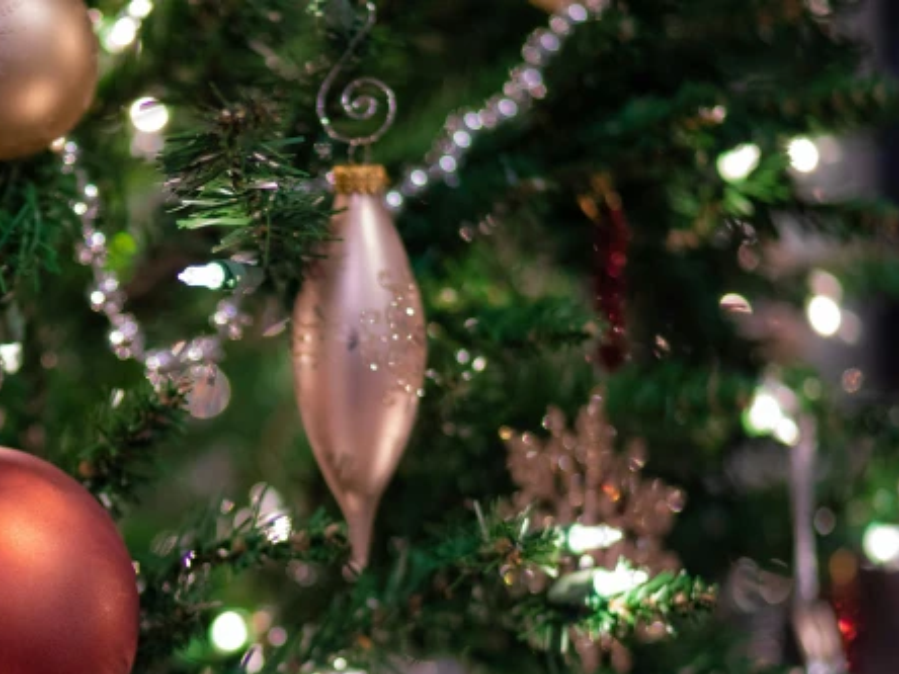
Is the pearl teardrop finial ornament at pixel (359,353) less than 42 inches from the camera? yes
Can you tell if the red ribbon at pixel (612,282) is closer to the camera than the spot at (331,306)? no
Does the spot at (15,638) appear closer to the camera than the spot at (169,3) in this picture? yes
Where along the depth axis is the spot at (361,373), counting from the camera, in inches? 22.1 inches
How far apart are the pearl teardrop finial ornament at pixel (359,353) and the red ribbon at pixel (612,282) in real space, point to point, in inches? 5.0 inches
